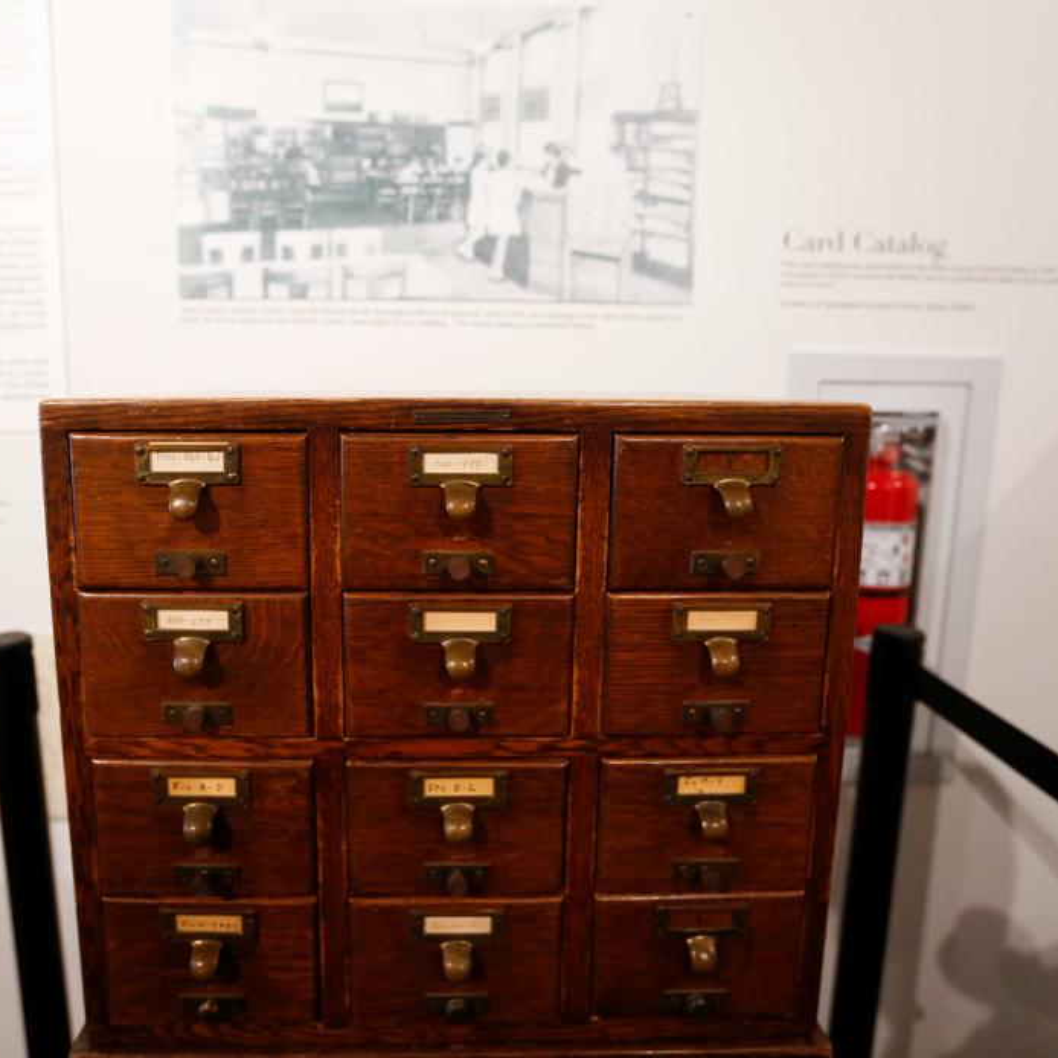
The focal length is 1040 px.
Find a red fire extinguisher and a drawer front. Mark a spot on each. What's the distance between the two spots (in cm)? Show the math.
Red fire extinguisher: pixel (883, 557), depth: about 112.3 cm
Drawer front: pixel (458, 512), depth: about 76.7 cm
Difference in the image plane: about 45.8 cm
Depth difference = 112.3 - 76.7 = 35.6 cm
Straight-line distance = sqrt(difference in the image plane^2 + depth difference^2) = sqrt(45.8^2 + 35.6^2) = 58.0 cm
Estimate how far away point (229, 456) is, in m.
0.77
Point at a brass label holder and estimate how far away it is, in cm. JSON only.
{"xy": [186, 470], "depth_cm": 77.6}
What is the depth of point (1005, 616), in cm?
116.5
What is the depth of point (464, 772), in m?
0.83
